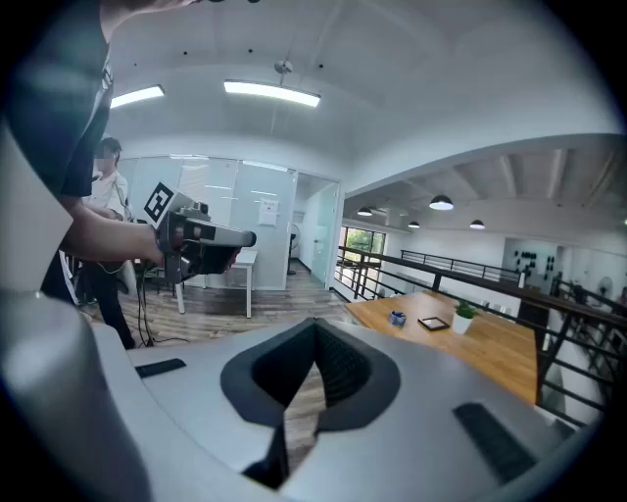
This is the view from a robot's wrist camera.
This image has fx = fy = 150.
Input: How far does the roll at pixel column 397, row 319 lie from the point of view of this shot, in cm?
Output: around 64.7cm
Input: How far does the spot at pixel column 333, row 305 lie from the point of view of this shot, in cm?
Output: around 243.7cm
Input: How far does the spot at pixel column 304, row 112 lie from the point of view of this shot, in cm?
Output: around 241.5cm
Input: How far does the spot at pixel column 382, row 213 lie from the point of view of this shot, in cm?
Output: around 552.1cm
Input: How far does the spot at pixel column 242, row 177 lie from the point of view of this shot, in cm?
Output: around 234.2cm
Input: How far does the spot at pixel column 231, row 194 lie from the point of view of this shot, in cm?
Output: around 232.3cm
